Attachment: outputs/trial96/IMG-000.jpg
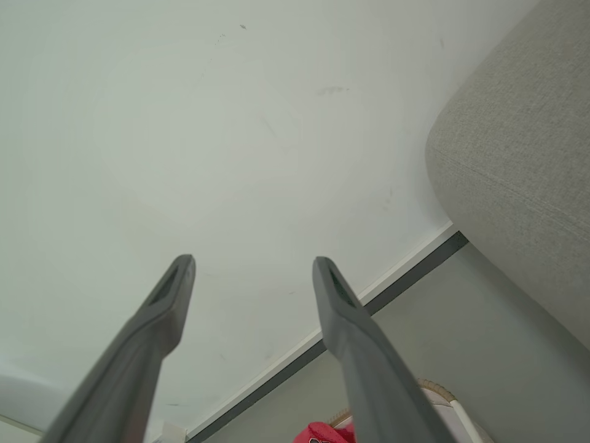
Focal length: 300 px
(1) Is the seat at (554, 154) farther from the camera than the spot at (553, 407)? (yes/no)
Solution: No.
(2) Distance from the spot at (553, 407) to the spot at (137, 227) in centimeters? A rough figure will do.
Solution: About 73 cm.
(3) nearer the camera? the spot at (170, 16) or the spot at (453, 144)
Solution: The spot at (453, 144).
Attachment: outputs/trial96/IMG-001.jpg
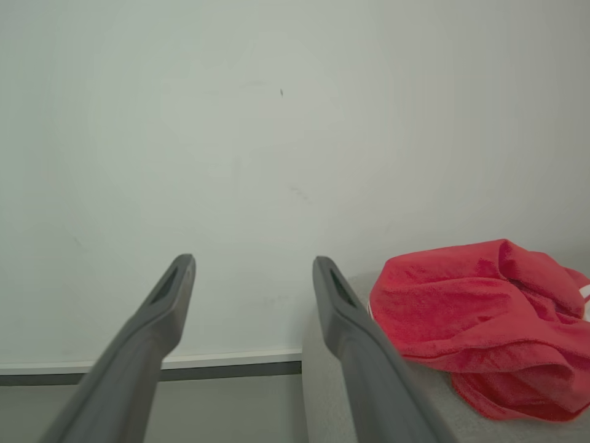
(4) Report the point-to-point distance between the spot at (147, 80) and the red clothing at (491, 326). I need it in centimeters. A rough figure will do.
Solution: About 52 cm.
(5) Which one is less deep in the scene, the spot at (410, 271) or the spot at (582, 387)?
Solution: The spot at (582, 387).
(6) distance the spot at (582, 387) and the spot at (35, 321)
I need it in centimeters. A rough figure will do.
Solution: About 86 cm.
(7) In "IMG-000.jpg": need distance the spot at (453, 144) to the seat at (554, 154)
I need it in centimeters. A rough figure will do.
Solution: About 12 cm.
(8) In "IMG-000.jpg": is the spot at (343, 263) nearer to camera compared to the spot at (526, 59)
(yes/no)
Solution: No.
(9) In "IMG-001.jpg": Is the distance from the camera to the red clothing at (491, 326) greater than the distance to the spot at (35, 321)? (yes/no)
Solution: No.
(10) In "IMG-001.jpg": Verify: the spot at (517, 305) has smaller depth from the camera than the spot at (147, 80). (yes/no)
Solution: Yes.
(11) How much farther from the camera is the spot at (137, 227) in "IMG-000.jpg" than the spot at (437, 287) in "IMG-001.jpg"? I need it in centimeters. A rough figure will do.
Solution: 31 cm.
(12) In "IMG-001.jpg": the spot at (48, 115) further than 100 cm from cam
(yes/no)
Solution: No.
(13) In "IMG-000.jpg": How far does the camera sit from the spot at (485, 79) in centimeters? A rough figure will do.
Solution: About 36 cm.
